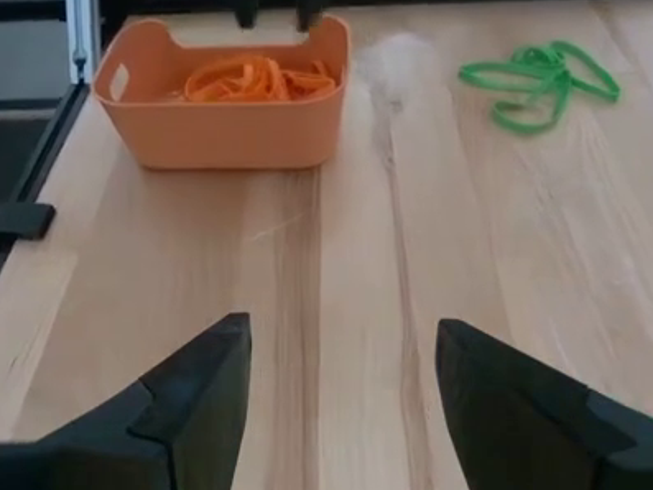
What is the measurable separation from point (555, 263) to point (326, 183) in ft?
0.456

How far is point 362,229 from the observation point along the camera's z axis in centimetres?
31.0

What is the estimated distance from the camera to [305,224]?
31.4 centimetres

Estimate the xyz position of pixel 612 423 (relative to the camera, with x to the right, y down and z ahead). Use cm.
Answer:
(3.5, 2.2, 6.7)

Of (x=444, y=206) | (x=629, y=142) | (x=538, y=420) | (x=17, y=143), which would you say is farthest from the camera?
(x=17, y=143)

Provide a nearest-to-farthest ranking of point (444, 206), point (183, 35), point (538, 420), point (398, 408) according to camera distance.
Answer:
point (538, 420)
point (398, 408)
point (444, 206)
point (183, 35)

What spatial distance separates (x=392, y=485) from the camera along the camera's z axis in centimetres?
22.0

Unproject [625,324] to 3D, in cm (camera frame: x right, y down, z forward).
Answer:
(14.6, 3.9, 26.7)

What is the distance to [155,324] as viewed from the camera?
0.888 ft

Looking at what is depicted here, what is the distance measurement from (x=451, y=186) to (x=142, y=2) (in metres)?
0.340

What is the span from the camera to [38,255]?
0.991 feet

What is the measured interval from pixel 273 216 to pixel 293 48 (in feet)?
0.421

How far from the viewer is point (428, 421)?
23.7 cm

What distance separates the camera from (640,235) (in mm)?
304

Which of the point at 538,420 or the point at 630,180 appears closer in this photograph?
the point at 538,420

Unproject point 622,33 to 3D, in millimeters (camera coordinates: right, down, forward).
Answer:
(238, -171, 440)

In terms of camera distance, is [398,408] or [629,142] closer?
[398,408]

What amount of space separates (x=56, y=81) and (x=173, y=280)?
73.97 inches

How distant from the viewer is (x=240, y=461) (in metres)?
0.226

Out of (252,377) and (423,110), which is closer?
(252,377)

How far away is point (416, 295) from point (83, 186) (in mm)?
222

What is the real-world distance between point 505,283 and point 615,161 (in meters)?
0.127

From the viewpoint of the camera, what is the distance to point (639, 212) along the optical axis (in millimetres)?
314
